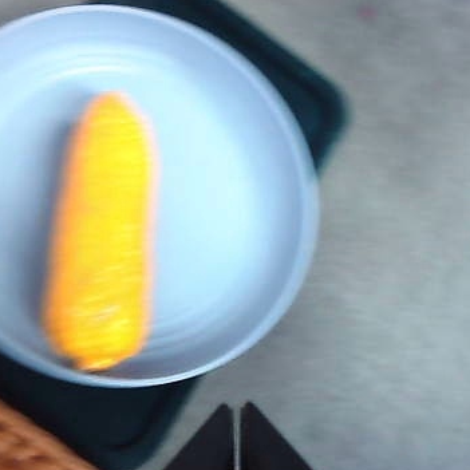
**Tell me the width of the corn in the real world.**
Roughly 4.9 cm

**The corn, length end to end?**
Roughly 14.4 cm

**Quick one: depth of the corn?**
Roughly 28.2 cm

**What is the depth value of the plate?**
Roughly 36.2 cm

